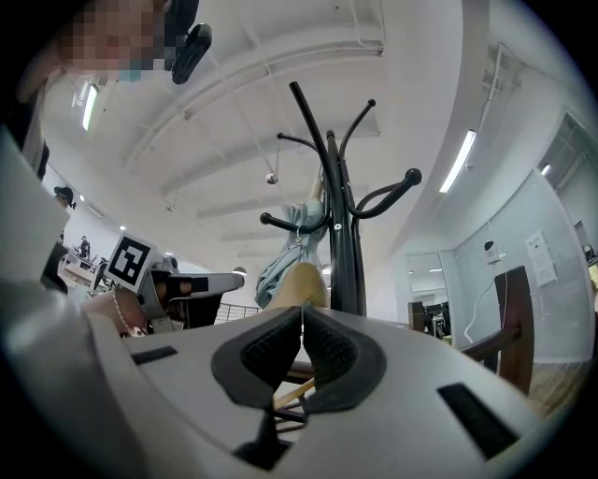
- the umbrella camera distance: 22 centimeters
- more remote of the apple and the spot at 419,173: Not in view
- the spot at 299,210–the spot at 234,143 distance: 286 centimeters
